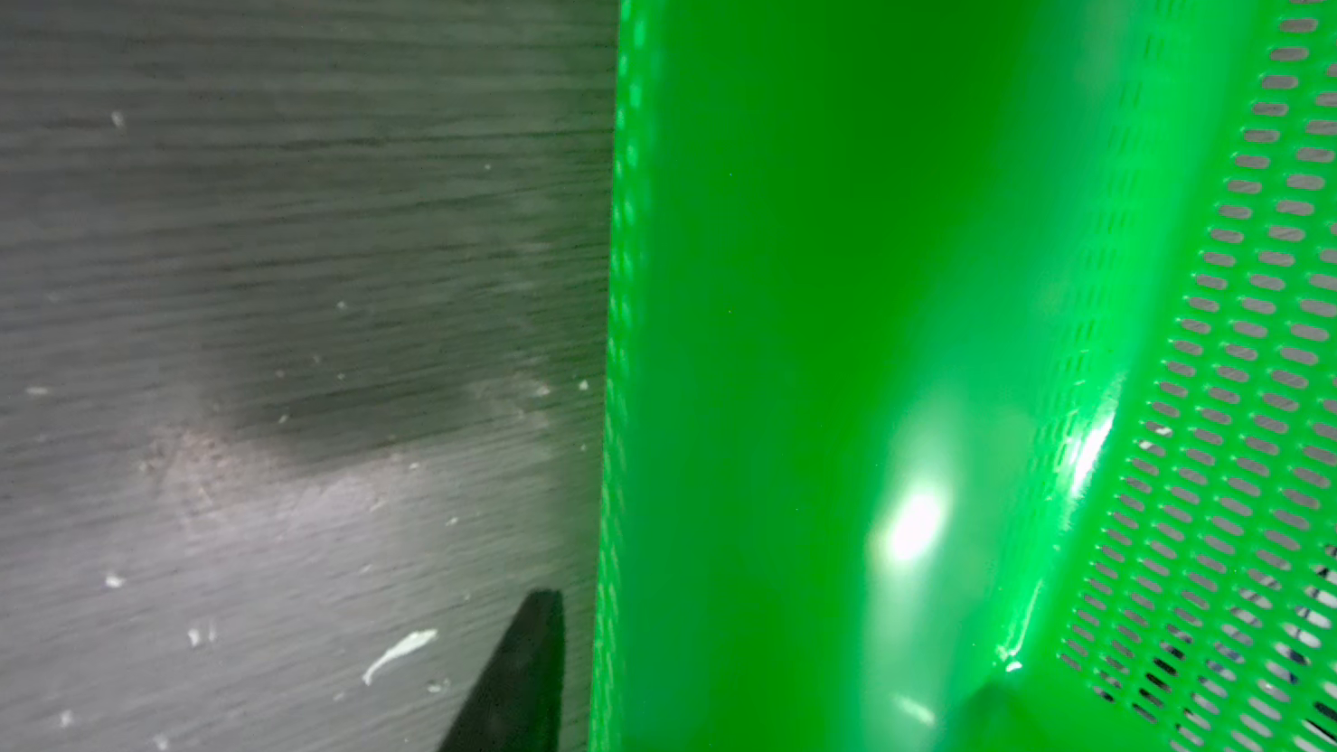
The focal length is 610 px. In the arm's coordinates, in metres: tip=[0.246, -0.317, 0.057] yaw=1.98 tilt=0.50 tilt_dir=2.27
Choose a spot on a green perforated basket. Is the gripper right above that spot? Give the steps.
Green perforated basket: at (1143, 270)
Where the gripper would land: (543, 474)
Error right in the picture ≈ 0.172 m
Error up in the picture ≈ 0.027 m
Picture right, in the arm's axes = (cos(yaw), sin(yaw)) = (cos(1.98), sin(1.98)) = (-0.398, 0.917)
Picture up, in the arm's axes = (-sin(yaw), cos(yaw)) = (-0.917, -0.398)
Move = error right × picture right + error up × picture up = 0.172 × (-0.398, 0.917) + 0.027 × (-0.917, -0.398) = (-0.093, 0.147) m
New position = tip + move = (0.246, -0.317) + (-0.093, 0.147) = (0.153, -0.170) m
Distance to move = √((-0.093)² + 0.147²) = 0.174 m
Lined up (within 0.02 m)? 0.174 ≥ 0.02, so no
